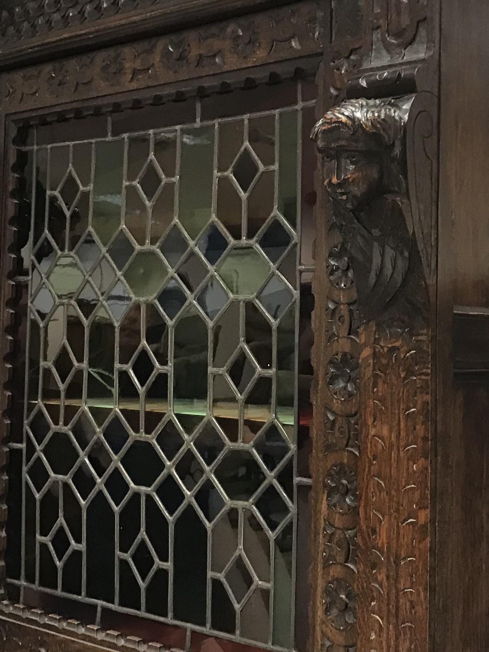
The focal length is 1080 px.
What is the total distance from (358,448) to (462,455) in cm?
10

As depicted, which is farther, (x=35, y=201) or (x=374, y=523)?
(x=35, y=201)

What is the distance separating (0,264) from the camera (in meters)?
1.43

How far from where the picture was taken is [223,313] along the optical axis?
118 cm

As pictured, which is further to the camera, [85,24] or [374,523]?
[85,24]

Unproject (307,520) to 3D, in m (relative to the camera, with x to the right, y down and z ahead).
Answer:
(0.06, 0.19, 1.09)

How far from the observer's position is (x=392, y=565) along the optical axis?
967mm

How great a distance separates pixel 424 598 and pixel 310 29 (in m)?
0.57

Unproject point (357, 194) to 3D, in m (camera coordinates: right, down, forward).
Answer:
(0.10, -0.12, 0.94)

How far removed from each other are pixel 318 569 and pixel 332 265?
0.29 metres

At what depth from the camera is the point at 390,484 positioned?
0.97 metres

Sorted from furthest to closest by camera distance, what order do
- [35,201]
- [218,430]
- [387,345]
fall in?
[35,201] → [218,430] → [387,345]

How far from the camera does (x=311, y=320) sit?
3.56 feet

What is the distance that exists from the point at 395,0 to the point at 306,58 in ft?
0.50

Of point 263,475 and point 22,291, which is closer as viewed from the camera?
point 263,475

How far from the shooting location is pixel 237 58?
116cm

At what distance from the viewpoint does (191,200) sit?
1223mm

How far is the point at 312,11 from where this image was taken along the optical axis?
1093 millimetres

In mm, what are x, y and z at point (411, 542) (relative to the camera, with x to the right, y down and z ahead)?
(147, 190, 952)

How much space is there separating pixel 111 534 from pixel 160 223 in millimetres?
375

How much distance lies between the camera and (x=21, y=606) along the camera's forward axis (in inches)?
55.0

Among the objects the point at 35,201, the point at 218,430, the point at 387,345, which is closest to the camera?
the point at 387,345

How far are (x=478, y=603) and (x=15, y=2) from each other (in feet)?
3.19
